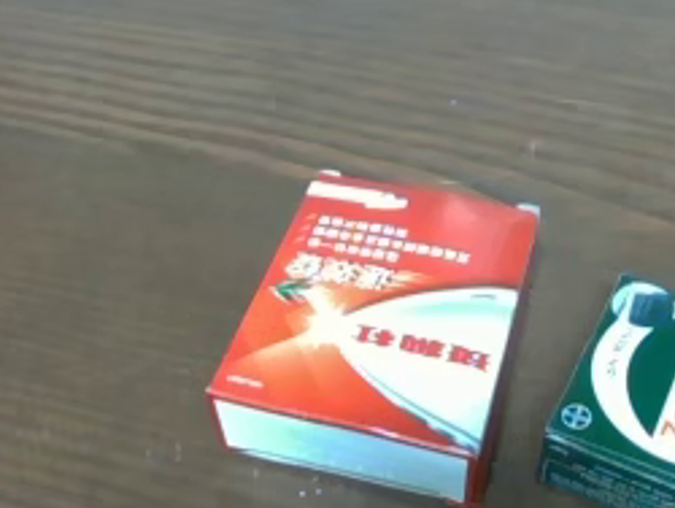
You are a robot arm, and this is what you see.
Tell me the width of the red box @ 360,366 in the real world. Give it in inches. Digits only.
2.7

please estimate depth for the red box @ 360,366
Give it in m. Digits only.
0.227

